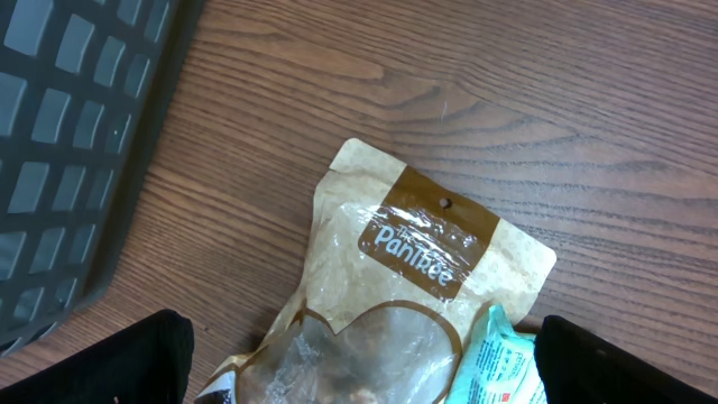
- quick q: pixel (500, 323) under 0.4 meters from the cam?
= yes
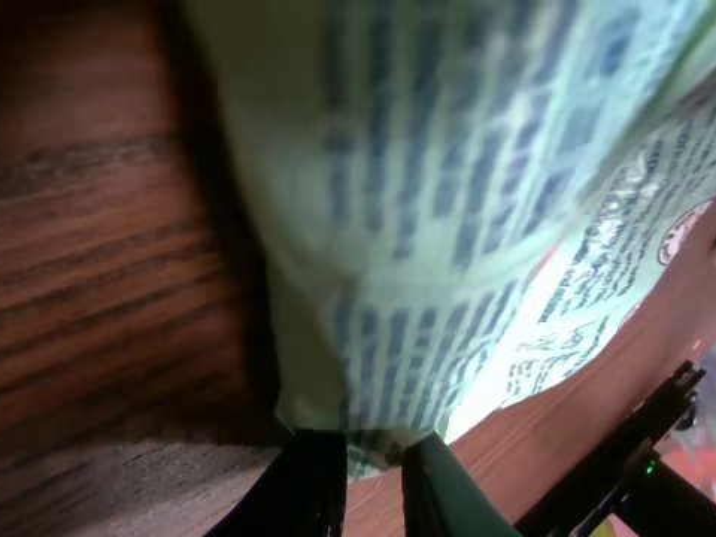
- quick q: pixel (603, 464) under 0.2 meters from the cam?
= no
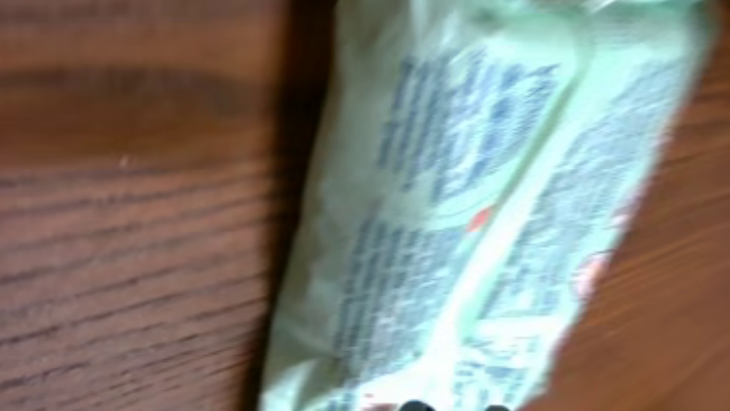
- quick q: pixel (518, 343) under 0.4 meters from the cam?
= yes
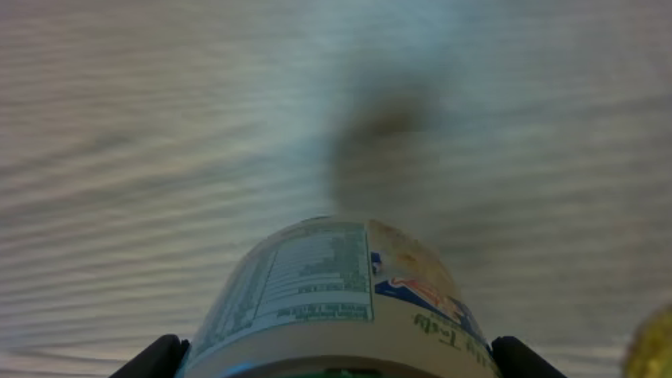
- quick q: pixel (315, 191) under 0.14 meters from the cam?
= no
